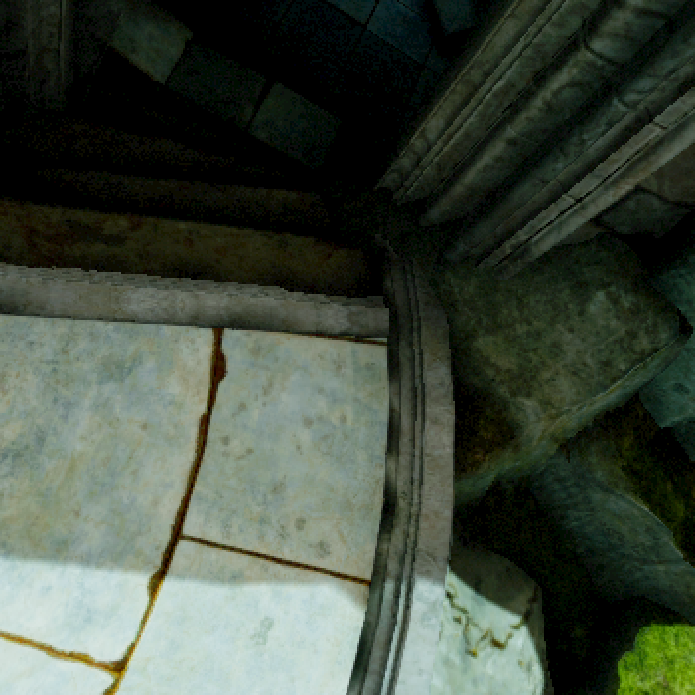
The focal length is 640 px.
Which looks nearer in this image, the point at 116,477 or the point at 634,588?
the point at 116,477

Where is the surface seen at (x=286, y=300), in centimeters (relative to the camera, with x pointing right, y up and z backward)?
(-40, 34, -455)

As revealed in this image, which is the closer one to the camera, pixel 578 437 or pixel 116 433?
pixel 116 433

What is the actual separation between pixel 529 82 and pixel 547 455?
115 inches

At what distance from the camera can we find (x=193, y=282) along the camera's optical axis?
445cm

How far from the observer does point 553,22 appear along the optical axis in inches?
132

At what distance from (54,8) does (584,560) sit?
19.0 ft

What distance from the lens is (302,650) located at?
151 inches

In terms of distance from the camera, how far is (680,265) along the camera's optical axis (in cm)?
375

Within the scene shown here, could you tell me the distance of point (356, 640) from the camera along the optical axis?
396 centimetres

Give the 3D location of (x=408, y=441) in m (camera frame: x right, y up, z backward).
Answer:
(0.45, -0.66, -4.47)

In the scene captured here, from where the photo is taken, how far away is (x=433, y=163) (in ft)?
14.8

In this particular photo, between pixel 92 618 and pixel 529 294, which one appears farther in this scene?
pixel 529 294

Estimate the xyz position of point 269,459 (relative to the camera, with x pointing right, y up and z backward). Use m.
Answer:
(-0.48, -0.71, -4.15)

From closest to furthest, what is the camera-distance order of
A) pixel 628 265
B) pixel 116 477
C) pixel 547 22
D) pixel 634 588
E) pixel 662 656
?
1. pixel 547 22
2. pixel 116 477
3. pixel 628 265
4. pixel 662 656
5. pixel 634 588

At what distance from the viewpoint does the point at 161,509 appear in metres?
3.82

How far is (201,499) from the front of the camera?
391cm

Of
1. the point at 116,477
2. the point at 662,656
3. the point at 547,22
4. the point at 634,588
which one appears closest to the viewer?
the point at 547,22

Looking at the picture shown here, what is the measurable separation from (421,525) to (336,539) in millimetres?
562

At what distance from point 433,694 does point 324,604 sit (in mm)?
1264

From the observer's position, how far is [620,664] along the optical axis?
16.3 ft

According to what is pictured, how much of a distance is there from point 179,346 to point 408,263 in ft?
6.06

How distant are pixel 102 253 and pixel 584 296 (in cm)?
325
